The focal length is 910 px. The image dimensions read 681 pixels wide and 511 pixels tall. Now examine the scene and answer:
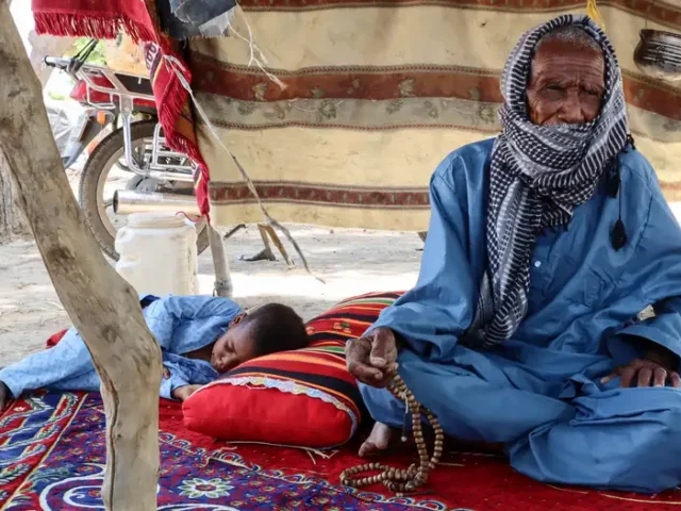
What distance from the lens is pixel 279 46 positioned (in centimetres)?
374

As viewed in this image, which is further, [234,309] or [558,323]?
[234,309]

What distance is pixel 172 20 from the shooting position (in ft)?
10.7

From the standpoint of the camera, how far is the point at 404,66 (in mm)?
3812

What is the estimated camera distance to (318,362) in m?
2.75

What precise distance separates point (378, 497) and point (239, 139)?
6.43 feet

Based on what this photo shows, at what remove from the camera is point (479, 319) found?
95.6 inches

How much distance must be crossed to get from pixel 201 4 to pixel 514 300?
1.19 metres

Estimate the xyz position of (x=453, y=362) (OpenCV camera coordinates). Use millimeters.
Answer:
(295, 278, 2357)

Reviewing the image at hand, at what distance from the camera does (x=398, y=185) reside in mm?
3960

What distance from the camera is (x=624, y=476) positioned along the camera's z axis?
217cm

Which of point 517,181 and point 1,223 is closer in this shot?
point 517,181

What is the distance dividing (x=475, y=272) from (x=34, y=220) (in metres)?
1.38

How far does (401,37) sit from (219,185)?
0.98 meters

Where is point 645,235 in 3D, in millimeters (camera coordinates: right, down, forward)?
(811, -52, 2413)

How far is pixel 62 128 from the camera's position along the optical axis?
10879 millimetres

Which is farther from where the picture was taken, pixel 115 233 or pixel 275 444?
pixel 115 233

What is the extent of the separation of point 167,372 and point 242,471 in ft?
2.52

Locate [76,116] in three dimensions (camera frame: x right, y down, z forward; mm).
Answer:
(-3330, -1749, 11402)

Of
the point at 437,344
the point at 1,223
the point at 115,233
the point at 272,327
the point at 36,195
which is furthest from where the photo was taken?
the point at 1,223

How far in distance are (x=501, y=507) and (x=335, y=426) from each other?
53cm

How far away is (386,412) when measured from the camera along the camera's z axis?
2418 mm

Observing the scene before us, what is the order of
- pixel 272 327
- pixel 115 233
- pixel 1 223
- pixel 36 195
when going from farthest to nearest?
pixel 1 223, pixel 115 233, pixel 272 327, pixel 36 195
